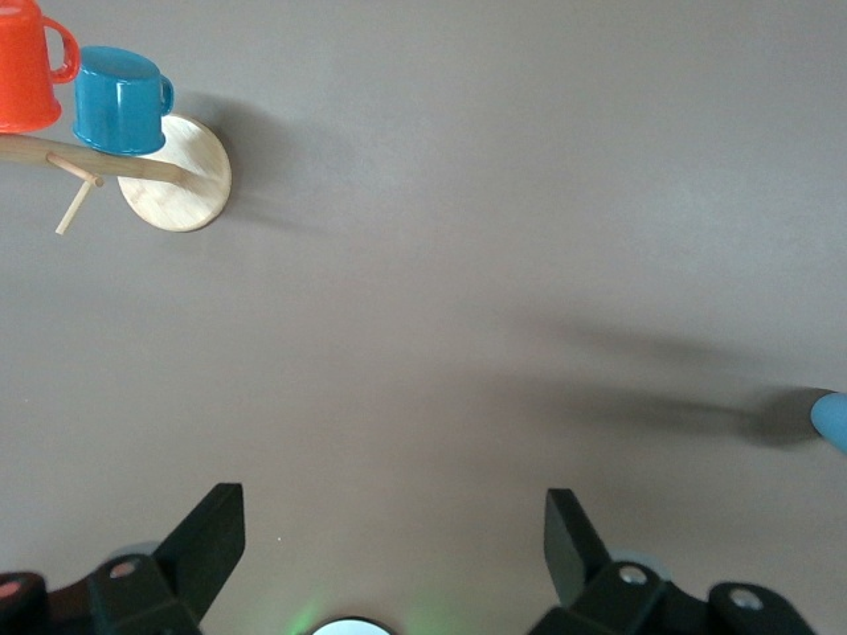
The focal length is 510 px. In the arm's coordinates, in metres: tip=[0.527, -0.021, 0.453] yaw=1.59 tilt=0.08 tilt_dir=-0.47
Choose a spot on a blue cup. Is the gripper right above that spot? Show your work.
Blue cup: at (125, 98)
Where the gripper would land: (433, 314)
Offset right in the picture ≈ -0.256 m
Offset up in the picture ≈ 0.214 m
Picture right, in the arm's axes = (cos(yaw), sin(yaw)) = (cos(1.59), sin(1.59)) = (-0.019, 1.000)
Picture up, in the arm's axes = (-sin(yaw), cos(yaw)) = (-1.000, -0.019)
Move = offset right · picture right + offset up · picture up = -0.256 · (-0.019, 1.000) + 0.214 · (-1.000, -0.019) = (-0.209, -0.260) m
Goal = tip + move = (0.527, -0.021) + (-0.209, -0.260) = (0.318, -0.281) m
Length of the move = √((-0.209)² + (-0.260)²) = 0.334 m
Lined up (within 0.02 m)? 0.334 ≥ 0.02, so no
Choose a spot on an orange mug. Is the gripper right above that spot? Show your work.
Orange mug: at (31, 106)
Where the gripper would land: (433, 314)
Offset right in the picture ≈ -0.255 m
Offset up in the picture ≈ 0.180 m
Picture right, in the arm's axes = (cos(yaw), sin(yaw)) = (cos(1.59), sin(1.59)) = (-0.019, 1.000)
Picture up, in the arm's axes = (-sin(yaw), cos(yaw)) = (-1.000, -0.019)
Move = offset right · picture right + offset up · picture up = -0.255 · (-0.019, 1.000) + 0.180 · (-1.000, -0.019) = (-0.175, -0.258) m
Goal = tip + move = (0.527, -0.021) + (-0.175, -0.258) = (0.352, -0.279) m
Length of the move = √((-0.175)² + (-0.258)²) = 0.312 m
Lined up (within 0.02 m)? 0.312 ≥ 0.02, so no
